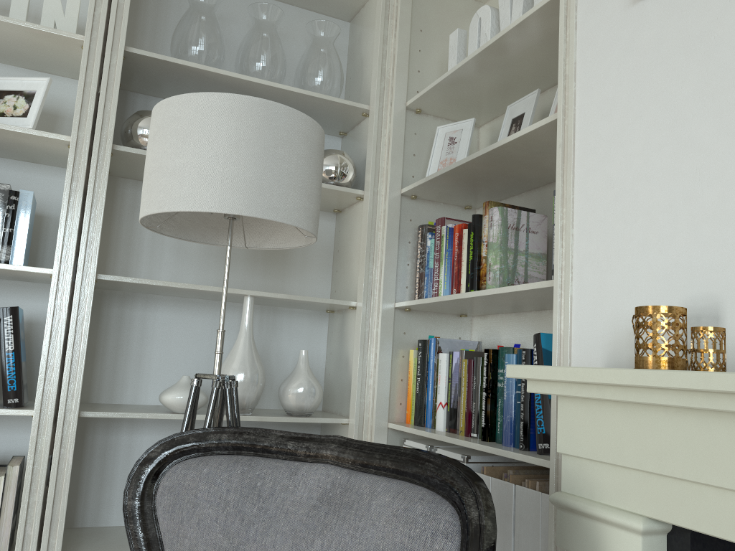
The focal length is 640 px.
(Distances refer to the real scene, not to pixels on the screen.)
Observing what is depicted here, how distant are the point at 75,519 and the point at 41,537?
0.30 metres

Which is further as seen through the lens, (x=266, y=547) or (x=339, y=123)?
(x=339, y=123)

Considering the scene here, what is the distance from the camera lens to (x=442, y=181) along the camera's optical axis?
2098 mm

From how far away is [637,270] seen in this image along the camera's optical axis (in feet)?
3.92

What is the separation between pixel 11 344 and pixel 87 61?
869 millimetres

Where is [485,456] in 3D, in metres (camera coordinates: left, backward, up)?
(-0.34, -1.81, -0.51)

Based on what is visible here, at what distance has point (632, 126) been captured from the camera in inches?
49.1

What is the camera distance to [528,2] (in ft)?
6.07

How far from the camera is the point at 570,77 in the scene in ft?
4.68

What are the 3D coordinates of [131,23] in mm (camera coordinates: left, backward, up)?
(876, -2365, 938)

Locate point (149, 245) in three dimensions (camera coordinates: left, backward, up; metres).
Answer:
(0.79, -2.31, 0.11)

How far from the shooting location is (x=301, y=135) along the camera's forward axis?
57.7 inches

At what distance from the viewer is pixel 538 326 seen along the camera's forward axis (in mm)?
2012

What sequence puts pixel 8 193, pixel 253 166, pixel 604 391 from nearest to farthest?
pixel 604 391, pixel 253 166, pixel 8 193

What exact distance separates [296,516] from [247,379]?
931 millimetres

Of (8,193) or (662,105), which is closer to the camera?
(662,105)

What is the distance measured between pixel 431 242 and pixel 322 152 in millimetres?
737

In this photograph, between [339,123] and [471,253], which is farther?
[339,123]

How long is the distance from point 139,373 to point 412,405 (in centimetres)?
97

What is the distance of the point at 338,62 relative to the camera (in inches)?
97.2

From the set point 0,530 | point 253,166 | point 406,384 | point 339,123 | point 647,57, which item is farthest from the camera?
point 339,123

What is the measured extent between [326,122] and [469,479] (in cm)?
181

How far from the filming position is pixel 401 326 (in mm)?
2238
